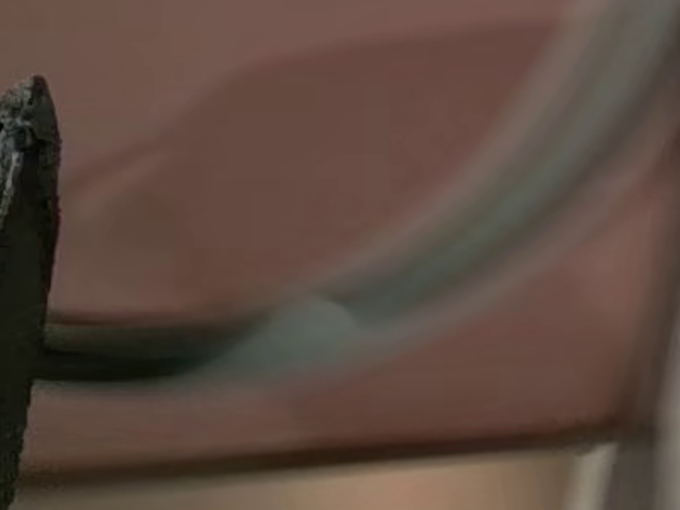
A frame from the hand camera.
Question: Which is nearer in depth, point (278, 466) or point (128, 14)?
Answer: point (128, 14)

Question: Depth check: is point (105, 155) in front of point (199, 429) from the camera's point of view? Reply YES or NO.
Answer: YES

Question: Which is farther away in this picture, point (529, 495) or point (421, 131)?
Answer: point (529, 495)

Question: What's the camera's distance to point (89, 221)?
Answer: approx. 71.4 cm

